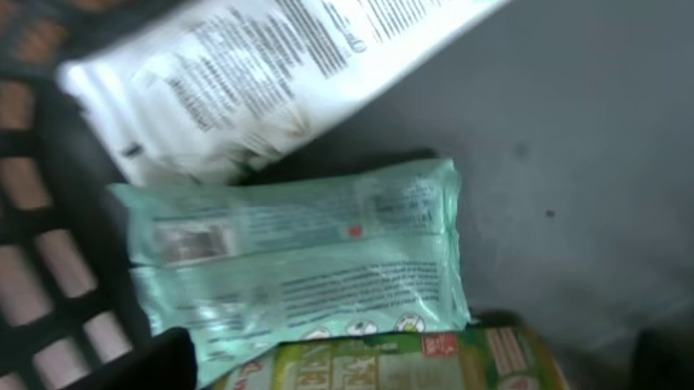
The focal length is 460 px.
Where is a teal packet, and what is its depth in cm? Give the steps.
Pixel: (308, 260)
Opposite edges: (137, 286), (457, 260)
Size in pixels = sqrt((457 - 137)**2 + (286 - 260)**2) = 321 px
True size ~ 12.2 cm
Depth = focal length * true size / size in pixels = 460 * 12.2 / 321 = 17.5 cm
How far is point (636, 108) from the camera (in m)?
0.21
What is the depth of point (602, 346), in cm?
21.7
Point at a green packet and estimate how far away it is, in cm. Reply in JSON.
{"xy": [466, 387], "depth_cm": 17.0}
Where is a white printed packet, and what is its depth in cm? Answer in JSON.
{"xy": [249, 71], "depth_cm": 16.7}
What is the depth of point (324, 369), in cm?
18.8
